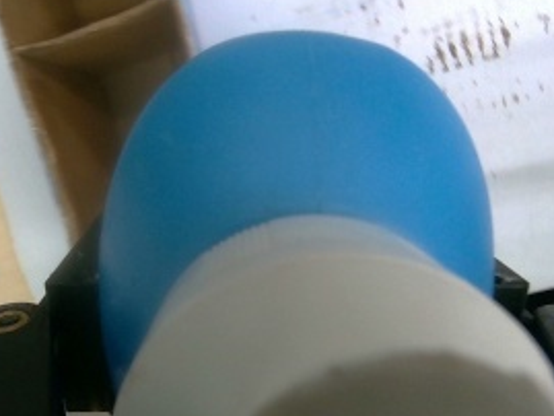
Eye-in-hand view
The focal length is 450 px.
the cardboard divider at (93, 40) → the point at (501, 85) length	13.7 in
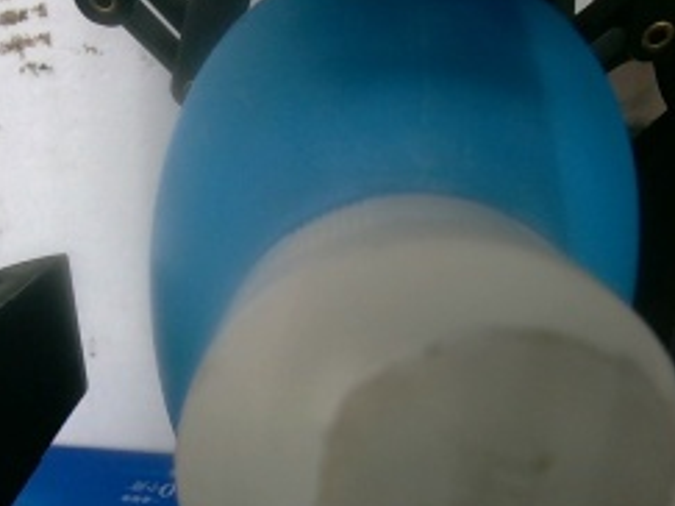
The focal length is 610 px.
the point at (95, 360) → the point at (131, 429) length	1.7 in
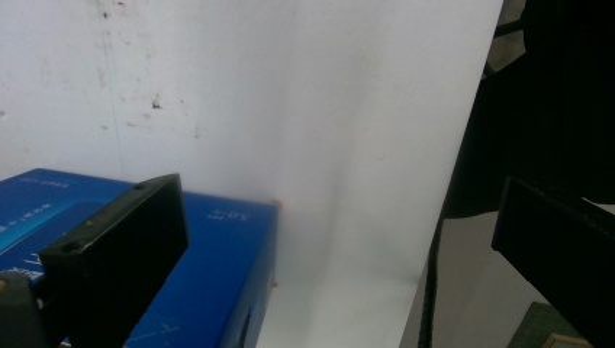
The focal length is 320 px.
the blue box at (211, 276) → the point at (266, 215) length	3.3 in
